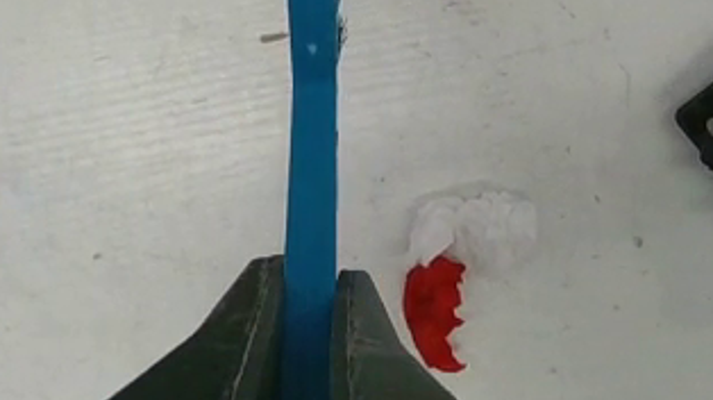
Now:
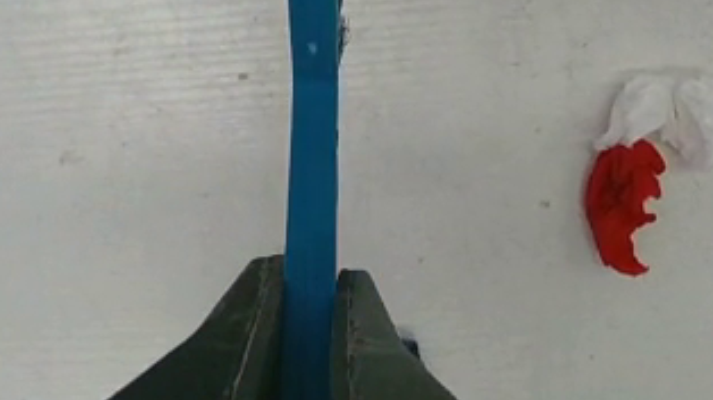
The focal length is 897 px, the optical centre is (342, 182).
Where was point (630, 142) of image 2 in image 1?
[426, 261]
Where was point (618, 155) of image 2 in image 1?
[420, 273]
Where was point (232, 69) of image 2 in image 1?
[85, 251]
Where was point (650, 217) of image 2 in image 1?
[459, 321]
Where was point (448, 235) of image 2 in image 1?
hidden
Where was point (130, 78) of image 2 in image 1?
[2, 273]
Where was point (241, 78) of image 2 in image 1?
[94, 257]
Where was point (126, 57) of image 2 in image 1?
out of view
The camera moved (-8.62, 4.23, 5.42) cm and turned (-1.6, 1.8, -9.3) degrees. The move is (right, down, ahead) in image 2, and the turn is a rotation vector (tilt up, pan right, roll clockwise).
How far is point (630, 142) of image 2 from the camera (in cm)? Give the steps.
In image 1: (426, 261)
Lens distortion: small
Without the rotation = (426, 261) rotated by (1.6, -1.8, 9.3) degrees = (386, 246)
Parallax in x = 386 - 630 = -244 px
Pixels from centre = 386 - 342 = 44 px
Depth = (focal length * move right - pixels from centre * move ahead) / parallax = (897 * (-8.62) - 44 * 5.42) / (-244) = (-7732.14 - 238.48) / (-244) = -7970.62 / (-244) = 32.7 cm
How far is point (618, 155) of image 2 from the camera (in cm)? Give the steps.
In image 1: (420, 273)
Lens distortion: small
Without the rotation = (420, 273) rotated by (1.6, -1.8, 9.3) degrees = (378, 257)
Parallax in x = 378 - 618 = -240 px
Pixels from centre = 378 - 342 = 36 px
Depth = (focal length * move right - pixels from centre * move ahead) / parallax = (897 * (-8.62) - 36 * 5.42) / (-240) = (-7732.14 - 195.12) / (-240) = -7927.26 / (-240) = 33.0 cm
